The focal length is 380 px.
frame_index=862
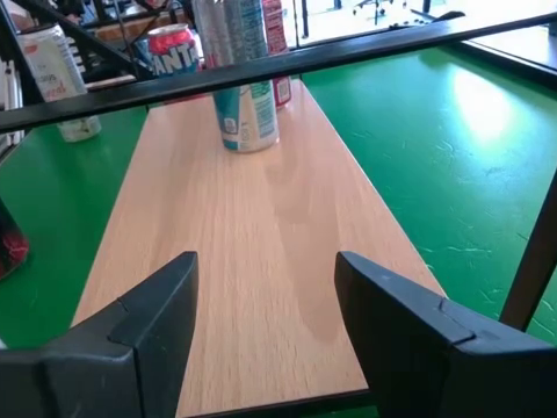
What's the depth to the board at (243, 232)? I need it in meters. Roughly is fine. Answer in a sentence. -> Relative to the camera, the board at (243, 232) sits at a depth of 0.25 m.
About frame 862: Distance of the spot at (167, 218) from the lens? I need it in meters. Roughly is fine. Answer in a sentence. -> From where the picture was taken, the spot at (167, 218) is about 0.27 m away.
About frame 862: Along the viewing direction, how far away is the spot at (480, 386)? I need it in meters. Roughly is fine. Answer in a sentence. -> From where the picture was taken, the spot at (480, 386) is about 0.06 m away.
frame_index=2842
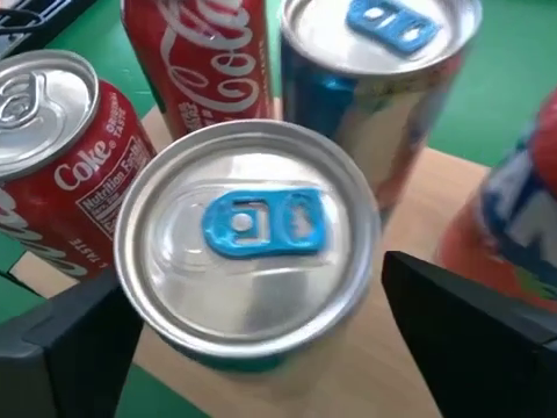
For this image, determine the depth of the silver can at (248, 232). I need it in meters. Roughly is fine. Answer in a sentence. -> The depth of the silver can at (248, 232) is 0.08 m.
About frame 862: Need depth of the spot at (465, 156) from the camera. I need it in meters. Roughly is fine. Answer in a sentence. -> From where the picture was taken, the spot at (465, 156) is about 0.39 m away.
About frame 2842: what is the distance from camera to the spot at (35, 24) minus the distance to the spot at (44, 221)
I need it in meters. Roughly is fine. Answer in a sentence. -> The depth gap between the spot at (44, 221) and the farther spot at (35, 24) is 0.26 m.
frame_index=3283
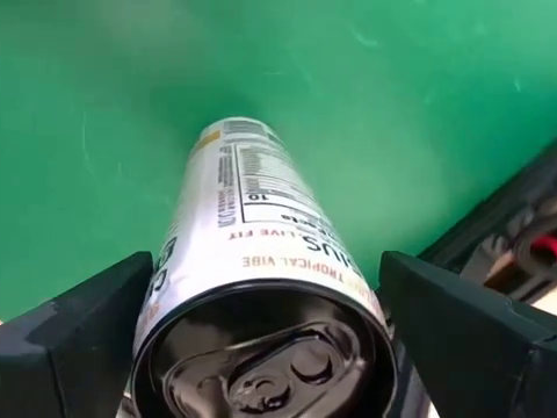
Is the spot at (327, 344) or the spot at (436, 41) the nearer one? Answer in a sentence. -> When the spot at (327, 344) and the spot at (436, 41) are compared by distance to the camera, the closer is the spot at (327, 344).
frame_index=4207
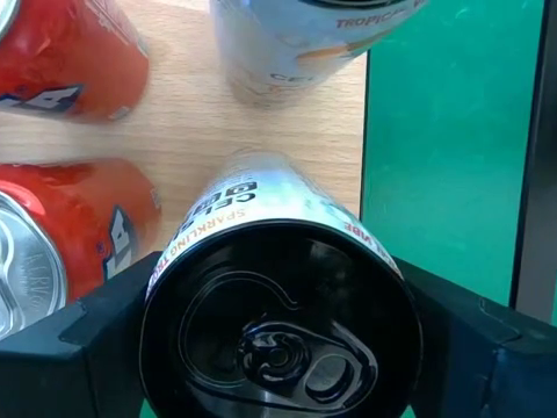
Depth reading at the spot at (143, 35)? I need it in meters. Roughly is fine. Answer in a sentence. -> The picture puts the spot at (143, 35) at a depth of 0.21 m.
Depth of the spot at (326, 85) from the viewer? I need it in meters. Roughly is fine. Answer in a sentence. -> The camera is separated from the spot at (326, 85) by 0.22 m.
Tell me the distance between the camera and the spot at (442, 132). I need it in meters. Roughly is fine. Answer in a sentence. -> The distance from the camera to the spot at (442, 132) is 0.28 m.
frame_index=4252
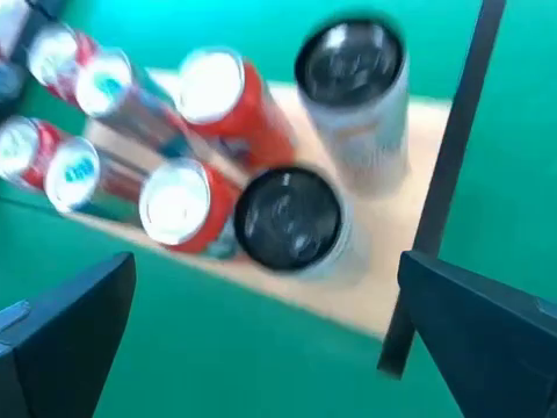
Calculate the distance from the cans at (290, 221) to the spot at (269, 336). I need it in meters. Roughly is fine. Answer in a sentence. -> The cans at (290, 221) and the spot at (269, 336) sit about 0.23 m from each other.
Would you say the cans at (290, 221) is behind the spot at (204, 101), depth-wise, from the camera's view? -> no
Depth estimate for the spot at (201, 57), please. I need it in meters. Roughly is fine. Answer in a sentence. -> The depth at the spot at (201, 57) is 0.26 m.
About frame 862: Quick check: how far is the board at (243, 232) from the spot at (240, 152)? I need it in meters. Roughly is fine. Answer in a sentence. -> Between the board at (243, 232) and the spot at (240, 152), the distance is 0.11 m.
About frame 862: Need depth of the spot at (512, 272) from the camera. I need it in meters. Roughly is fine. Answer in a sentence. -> Along the camera's viewing axis, the spot at (512, 272) is 0.26 m out.
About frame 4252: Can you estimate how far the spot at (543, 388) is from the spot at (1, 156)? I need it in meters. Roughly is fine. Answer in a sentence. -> The direct distance between the spot at (1, 156) and the spot at (543, 388) works out to 0.39 m.
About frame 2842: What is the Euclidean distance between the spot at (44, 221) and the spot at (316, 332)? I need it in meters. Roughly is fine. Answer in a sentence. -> Going straight from the spot at (44, 221) to the spot at (316, 332) covers 0.09 m.
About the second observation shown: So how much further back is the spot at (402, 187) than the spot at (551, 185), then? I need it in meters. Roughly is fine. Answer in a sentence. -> From the camera, the spot at (402, 187) is more distant than the spot at (551, 185) by 0.04 m.
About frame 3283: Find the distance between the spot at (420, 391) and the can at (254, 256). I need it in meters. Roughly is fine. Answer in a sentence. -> As the crow flies, the spot at (420, 391) to the can at (254, 256) is 0.19 m.
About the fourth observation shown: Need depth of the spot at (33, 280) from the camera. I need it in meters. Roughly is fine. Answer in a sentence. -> The range from the camera to the spot at (33, 280) is 0.10 m.
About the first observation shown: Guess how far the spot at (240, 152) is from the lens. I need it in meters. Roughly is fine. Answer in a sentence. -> The distance between the camera and the spot at (240, 152) comes out to 0.34 m.
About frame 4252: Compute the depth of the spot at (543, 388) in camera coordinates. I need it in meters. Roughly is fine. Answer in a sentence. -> The camera is separated from the spot at (543, 388) by 0.07 m.
